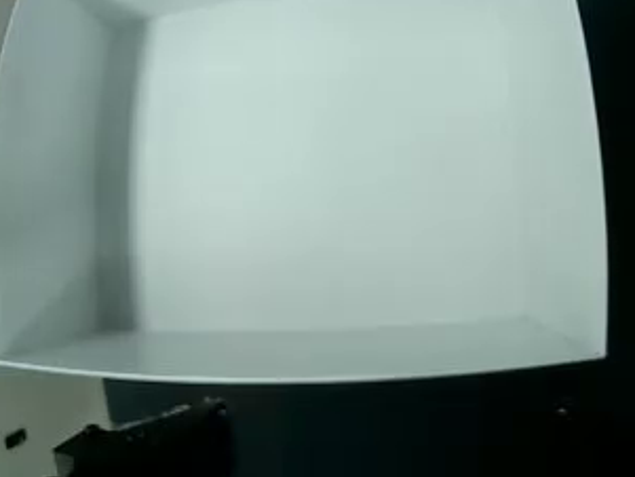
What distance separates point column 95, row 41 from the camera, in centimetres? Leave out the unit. 35.8
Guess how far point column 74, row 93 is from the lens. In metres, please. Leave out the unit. 0.338
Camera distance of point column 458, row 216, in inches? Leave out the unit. 13.1
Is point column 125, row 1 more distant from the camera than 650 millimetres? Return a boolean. false
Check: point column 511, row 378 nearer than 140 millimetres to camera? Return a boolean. false
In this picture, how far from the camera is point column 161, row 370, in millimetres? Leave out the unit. 234
